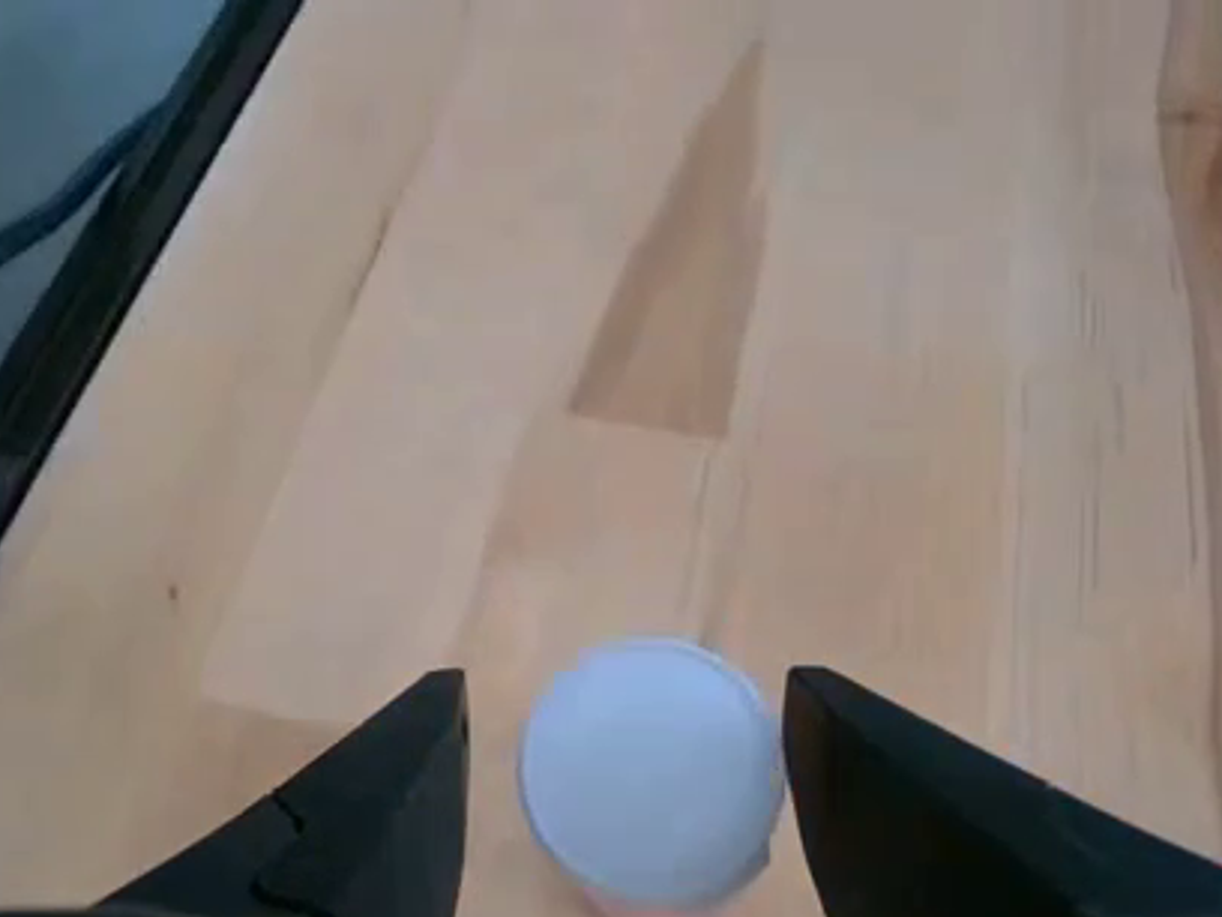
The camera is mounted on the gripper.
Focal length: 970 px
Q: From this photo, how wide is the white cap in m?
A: 0.026 meters
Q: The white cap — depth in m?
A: 0.097 meters
